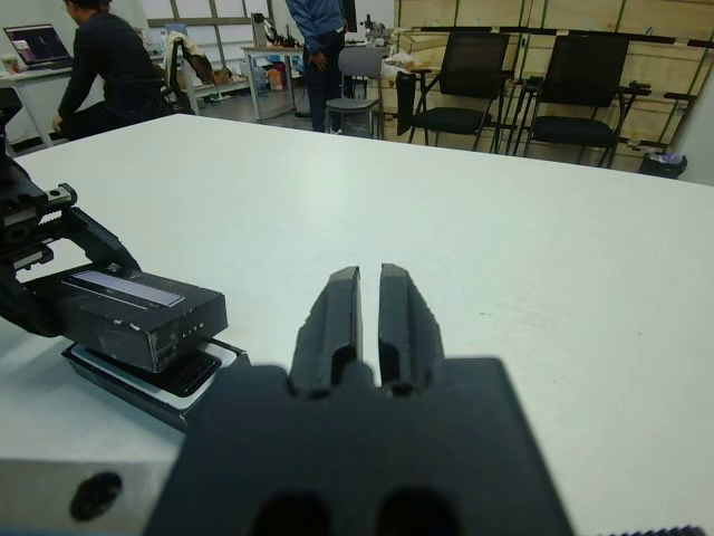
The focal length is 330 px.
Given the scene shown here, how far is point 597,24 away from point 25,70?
3627mm

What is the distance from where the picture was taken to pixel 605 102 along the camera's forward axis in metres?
2.014

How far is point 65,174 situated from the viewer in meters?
0.510

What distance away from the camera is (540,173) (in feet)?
1.617

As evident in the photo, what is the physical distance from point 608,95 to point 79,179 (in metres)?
2.629

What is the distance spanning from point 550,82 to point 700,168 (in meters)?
1.046

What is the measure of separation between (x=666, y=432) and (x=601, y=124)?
2.504 m

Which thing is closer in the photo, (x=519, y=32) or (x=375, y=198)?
(x=375, y=198)

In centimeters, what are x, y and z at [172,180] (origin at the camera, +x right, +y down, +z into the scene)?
(-28.7, -15.6, 48.4)

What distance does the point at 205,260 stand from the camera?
0.320 metres

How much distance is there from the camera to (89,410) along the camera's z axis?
0.639 feet

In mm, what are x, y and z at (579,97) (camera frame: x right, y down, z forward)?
(1318, -1179, 2046)

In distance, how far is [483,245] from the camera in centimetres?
33.9

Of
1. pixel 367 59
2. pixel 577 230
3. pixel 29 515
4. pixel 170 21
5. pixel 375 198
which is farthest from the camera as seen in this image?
pixel 170 21

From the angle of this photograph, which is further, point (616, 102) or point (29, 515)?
point (616, 102)

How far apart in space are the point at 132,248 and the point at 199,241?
0.217 feet

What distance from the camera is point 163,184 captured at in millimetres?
472

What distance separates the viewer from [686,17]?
175.9cm

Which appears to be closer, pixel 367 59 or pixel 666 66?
pixel 666 66

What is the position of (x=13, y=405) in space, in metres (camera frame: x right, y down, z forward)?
(-0.218, 0.073, 0.195)

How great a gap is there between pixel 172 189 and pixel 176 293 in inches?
13.19

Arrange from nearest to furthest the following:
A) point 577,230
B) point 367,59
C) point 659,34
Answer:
point 577,230, point 659,34, point 367,59

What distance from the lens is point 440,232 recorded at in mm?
360
